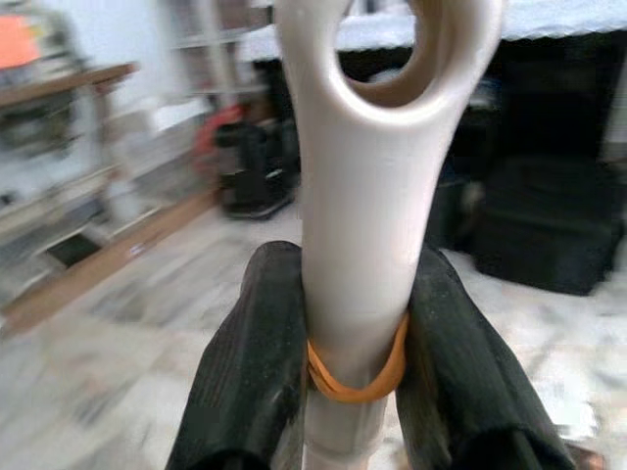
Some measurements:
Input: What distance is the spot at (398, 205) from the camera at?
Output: Close to 2.4 in.
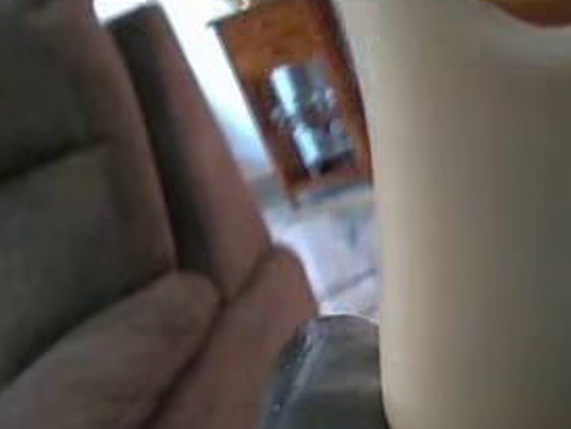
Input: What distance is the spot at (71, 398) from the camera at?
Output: Close to 36.1 in.
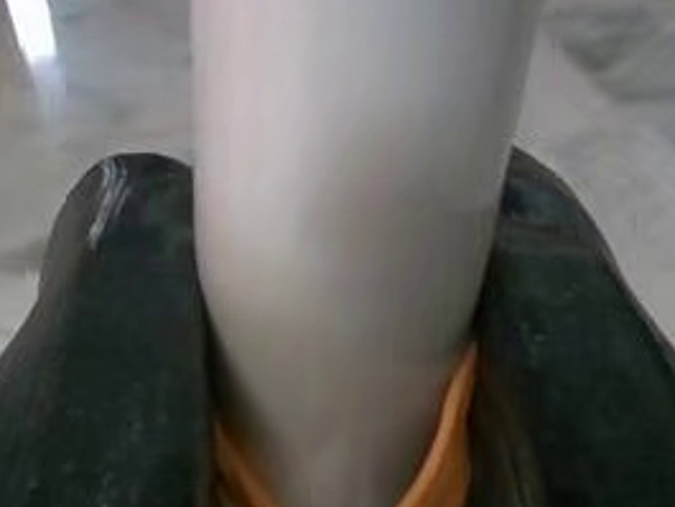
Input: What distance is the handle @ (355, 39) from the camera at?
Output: Close to 2.3 in.
